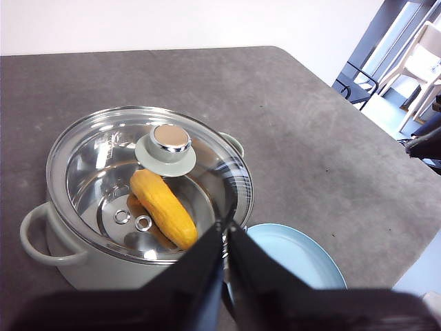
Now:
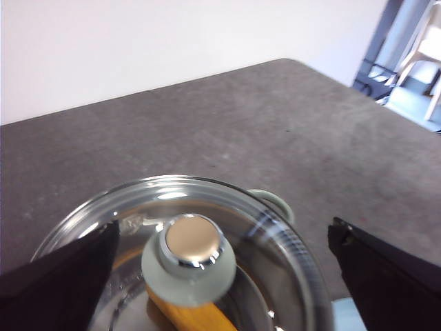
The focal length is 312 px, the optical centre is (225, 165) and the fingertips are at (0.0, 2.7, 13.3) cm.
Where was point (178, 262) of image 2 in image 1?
[160, 146]
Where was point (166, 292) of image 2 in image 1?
[149, 164]
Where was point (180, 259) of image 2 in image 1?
[161, 145]
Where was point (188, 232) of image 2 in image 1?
[169, 134]
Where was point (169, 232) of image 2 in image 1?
[157, 130]
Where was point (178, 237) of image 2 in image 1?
[162, 135]
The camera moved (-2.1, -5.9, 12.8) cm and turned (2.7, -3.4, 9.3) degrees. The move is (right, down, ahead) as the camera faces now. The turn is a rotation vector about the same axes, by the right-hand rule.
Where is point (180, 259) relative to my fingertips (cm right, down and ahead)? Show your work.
Same point in image 1: (161, 145)
Lens distortion: small
Without the rotation = (161, 145) rotated by (-2.7, 3.4, -9.3) degrees = (179, 169)
Shift in y = 169 - 259 = -90 px
Pixels from centre = 169 - 165 = 4 px
Depth = (focal length * move down - pixels from centre * move ahead) / shift = (312 * (-5.9) - 4 * 12.8) / (-90) = (-1840.8 - 51.2) / (-90) = -1892 / (-90) = 21.0 cm
Right of the camera = (x - centre x) * depth / focal length = (180 - 225) * 21.0 / 312 = -3.0 cm
Down from the camera = (y - centre y) * depth / focal length = (259 - 165) * 21.0 / 312 = 6.3 cm
From the fingertips = (right, down, depth) - fingertips = (-3.0, 6.3, 21.0) - (0.0, 2.7, 13.3) = (-3.0, 3.6, 7.7) cm
Between the fingers? no
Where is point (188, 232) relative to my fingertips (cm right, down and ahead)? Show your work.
Same point in image 1: (169, 134)
Lens distortion: small
Without the rotation = (169, 134) rotated by (-2.7, 3.4, -9.3) degrees = (185, 157)
Shift in y = 157 - 232 = -75 px
Pixels from centre = 157 - 165 = -8 px
Depth = (focal length * move down - pixels from centre * move ahead) / shift = (312 * (-5.9) - (-8) * 12.8) / (-75) = (-1840.8 - (-102.4)) / (-75) = -1738.4 / (-75) = 23.2 cm
Right of the camera = (x - centre x) * depth / focal length = (188 - 225) * 23.2 / 312 = -2.8 cm
Down from the camera = (y - centre y) * depth / focal length = (232 - 165) * 23.2 / 312 = 5.0 cm
From the fingertips = (right, down, depth) - fingertips = (-2.8, 5.0, 23.2) - (0.0, 2.7, 13.3) = (-2.8, 2.3, 9.9) cm
Between the fingers? no
